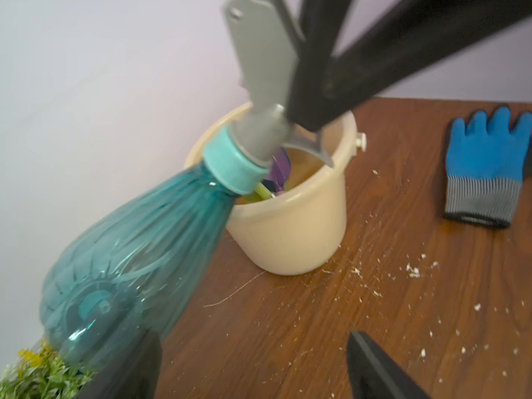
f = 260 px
[request] If the plant @ (67, 378) were pushed directly away from the centre of the photo, which way would it move in the image, right or left?
[reply] left
[request] Suppose the plant @ (67, 378) moved straight down the image without any sideways drift. Would it end up in the right half of the frame?
[reply] no
